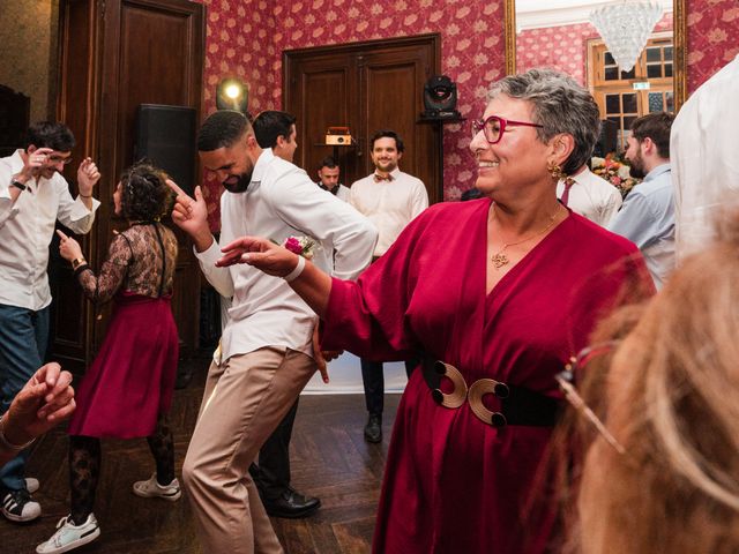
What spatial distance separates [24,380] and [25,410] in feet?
7.33

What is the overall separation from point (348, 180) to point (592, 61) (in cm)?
270

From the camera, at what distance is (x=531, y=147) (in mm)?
1677

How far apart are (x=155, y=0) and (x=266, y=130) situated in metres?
3.59

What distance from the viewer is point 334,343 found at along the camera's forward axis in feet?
5.79

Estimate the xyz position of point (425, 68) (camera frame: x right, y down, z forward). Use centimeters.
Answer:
(58, -215, 711)

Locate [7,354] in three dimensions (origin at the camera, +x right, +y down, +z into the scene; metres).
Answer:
(-1.72, 0.37, 3.27)

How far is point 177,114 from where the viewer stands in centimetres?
620

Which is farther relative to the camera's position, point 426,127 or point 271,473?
point 426,127

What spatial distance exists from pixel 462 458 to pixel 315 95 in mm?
6671

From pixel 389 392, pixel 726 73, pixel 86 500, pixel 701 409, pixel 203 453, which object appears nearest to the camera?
pixel 701 409

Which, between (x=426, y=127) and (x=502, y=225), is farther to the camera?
(x=426, y=127)

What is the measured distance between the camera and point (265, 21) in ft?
25.9

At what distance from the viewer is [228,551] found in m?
2.20

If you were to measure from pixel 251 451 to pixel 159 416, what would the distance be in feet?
3.63

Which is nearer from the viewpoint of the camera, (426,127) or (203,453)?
(203,453)

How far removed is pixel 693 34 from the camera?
5.93 meters

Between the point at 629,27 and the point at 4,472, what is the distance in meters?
5.79

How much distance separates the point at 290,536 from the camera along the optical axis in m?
3.03

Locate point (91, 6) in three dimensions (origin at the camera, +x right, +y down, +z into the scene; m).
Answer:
(-2.34, -2.28, 5.79)

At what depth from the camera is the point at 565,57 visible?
6.26 m

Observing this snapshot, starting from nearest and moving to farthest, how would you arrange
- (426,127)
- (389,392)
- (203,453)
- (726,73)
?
1. (726,73)
2. (203,453)
3. (389,392)
4. (426,127)

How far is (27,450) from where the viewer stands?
11.7 ft
